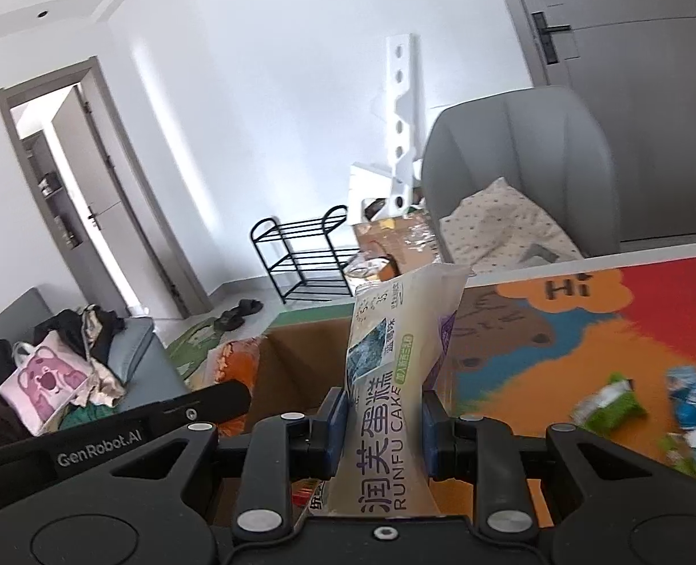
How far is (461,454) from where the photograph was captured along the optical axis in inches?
3.54

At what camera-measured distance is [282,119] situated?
85.96 inches

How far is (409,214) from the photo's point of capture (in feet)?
5.953

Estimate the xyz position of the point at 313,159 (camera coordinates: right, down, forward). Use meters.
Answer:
(-0.190, -0.659, 2.229)

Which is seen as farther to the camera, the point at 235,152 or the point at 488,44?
the point at 235,152

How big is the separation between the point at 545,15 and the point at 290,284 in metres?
2.099

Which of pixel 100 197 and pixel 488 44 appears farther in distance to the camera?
pixel 100 197

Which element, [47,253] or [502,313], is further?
[47,253]

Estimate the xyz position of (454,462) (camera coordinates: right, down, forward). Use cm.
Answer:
(2.4, 4.2, 9.1)

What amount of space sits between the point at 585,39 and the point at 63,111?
3.397 meters

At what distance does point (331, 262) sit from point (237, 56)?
1.310 metres

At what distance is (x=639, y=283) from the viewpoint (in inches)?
15.34

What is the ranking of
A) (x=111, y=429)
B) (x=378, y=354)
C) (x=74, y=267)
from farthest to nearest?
(x=74, y=267)
(x=378, y=354)
(x=111, y=429)

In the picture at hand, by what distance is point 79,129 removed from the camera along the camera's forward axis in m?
2.566

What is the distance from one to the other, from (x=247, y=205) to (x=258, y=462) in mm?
2667

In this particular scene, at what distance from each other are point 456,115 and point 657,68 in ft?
3.699

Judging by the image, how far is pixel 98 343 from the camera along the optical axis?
158.7 cm

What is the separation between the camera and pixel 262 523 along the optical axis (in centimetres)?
5.7

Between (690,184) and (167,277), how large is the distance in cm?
332.8

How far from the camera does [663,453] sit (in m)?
0.220

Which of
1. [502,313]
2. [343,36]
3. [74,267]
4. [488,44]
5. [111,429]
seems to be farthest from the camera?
[74,267]

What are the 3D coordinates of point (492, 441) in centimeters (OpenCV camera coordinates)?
(3.1, 3.4, 8.3)

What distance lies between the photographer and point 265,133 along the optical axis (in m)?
2.274
